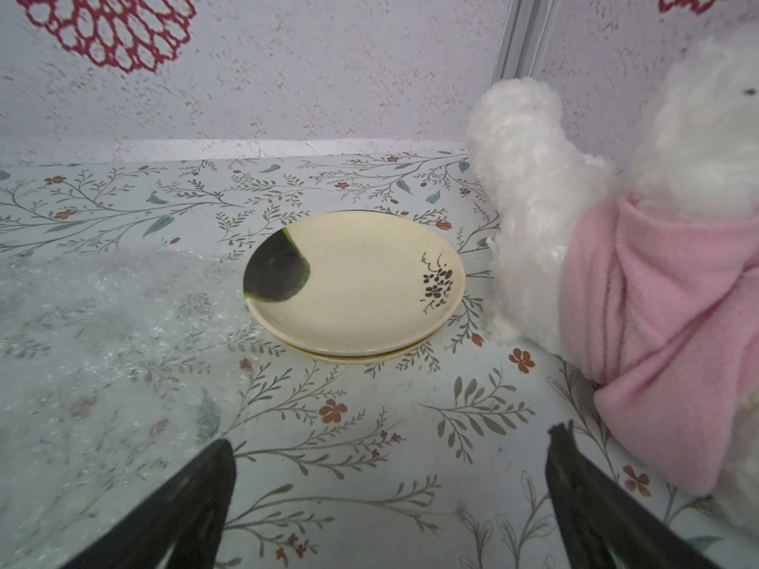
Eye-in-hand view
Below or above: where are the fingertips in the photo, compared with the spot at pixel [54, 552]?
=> above
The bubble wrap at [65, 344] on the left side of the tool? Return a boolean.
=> true
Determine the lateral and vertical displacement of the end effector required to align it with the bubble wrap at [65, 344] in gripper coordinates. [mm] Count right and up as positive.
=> [-213, -39]
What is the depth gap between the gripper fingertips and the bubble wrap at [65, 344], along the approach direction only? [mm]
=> 101
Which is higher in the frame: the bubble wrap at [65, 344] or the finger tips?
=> the bubble wrap at [65, 344]
